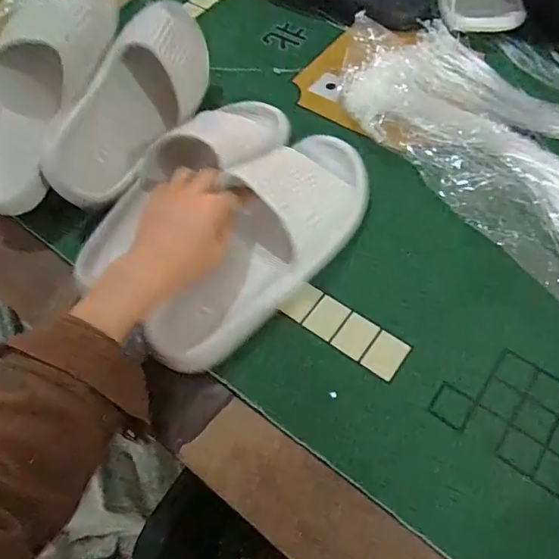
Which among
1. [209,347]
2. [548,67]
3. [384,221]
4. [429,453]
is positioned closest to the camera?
[429,453]

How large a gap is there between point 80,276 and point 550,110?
550mm

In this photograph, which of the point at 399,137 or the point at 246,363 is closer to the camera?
the point at 246,363

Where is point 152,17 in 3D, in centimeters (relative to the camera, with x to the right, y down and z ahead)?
(-13.6, -28.1, 49.1)

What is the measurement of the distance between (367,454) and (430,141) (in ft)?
1.123

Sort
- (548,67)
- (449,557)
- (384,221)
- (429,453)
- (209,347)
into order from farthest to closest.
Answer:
1. (548,67)
2. (384,221)
3. (209,347)
4. (429,453)
5. (449,557)

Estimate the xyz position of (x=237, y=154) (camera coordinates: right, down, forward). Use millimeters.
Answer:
(-40, -119, 435)

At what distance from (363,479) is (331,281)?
0.177 m

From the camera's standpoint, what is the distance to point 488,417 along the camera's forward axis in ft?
1.189

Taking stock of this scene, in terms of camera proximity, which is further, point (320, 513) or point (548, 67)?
point (548, 67)

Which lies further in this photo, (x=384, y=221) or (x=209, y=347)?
(x=384, y=221)

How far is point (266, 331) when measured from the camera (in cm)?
41.1

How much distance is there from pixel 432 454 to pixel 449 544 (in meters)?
0.061

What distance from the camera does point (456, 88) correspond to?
56.2 cm

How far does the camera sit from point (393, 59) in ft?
1.732

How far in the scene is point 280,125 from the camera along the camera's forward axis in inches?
20.81

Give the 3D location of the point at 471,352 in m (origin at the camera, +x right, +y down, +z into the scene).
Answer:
(0.166, 0.063, 0.390)

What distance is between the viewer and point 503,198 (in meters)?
0.468

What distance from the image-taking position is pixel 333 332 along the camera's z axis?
1.343ft

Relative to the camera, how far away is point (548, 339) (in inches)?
15.41

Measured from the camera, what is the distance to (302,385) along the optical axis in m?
0.391

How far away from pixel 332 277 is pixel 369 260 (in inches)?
1.61

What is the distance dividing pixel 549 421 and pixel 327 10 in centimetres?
60.1
